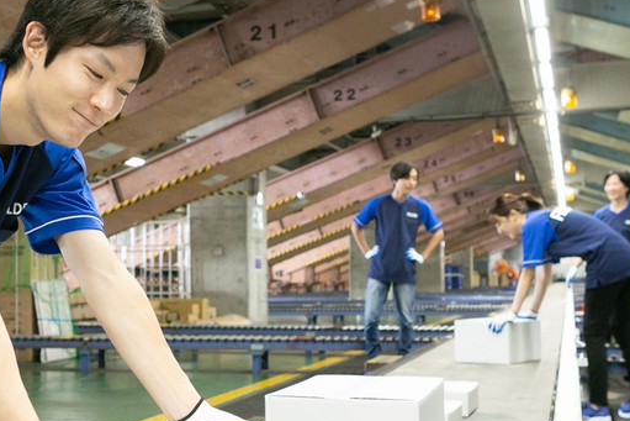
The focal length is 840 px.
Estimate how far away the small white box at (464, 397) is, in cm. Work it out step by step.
Opposite edges: (463, 380), (463, 417)
Actual span ≈ 15.3 cm
Span in the image = 417 - 380 = 37 px
Depth = focal length · actual span / span in the image = 840 · 15.3 / 37 = 347.4 cm
